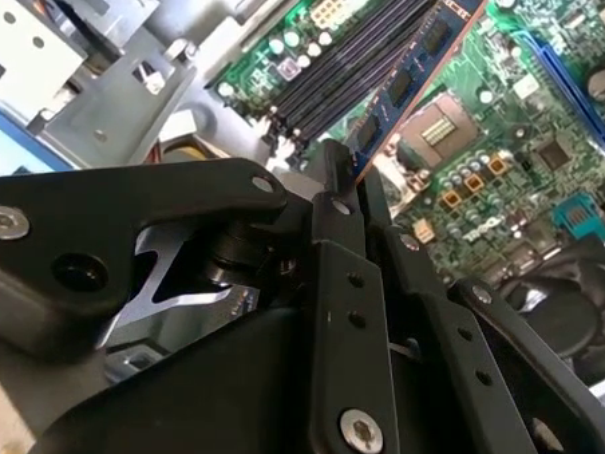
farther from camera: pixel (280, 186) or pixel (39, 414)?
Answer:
Pixel (280, 186) is farther.
